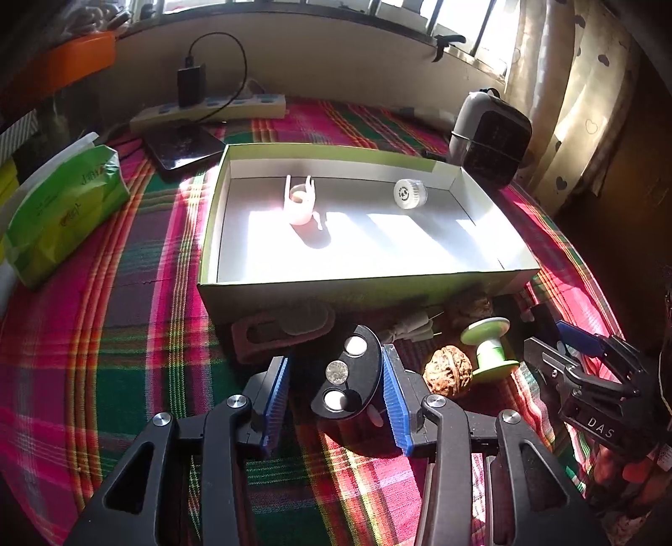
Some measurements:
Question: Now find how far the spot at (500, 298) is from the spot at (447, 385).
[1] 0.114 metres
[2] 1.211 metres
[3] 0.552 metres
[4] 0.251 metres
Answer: 1

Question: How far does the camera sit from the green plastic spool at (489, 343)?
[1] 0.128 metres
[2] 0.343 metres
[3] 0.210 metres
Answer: 1

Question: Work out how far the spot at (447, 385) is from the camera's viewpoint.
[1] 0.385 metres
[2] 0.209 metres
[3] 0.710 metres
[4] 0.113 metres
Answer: 4

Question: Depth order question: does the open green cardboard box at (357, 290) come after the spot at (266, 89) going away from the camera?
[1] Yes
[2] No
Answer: 2

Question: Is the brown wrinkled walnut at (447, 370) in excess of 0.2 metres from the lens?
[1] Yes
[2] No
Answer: 2

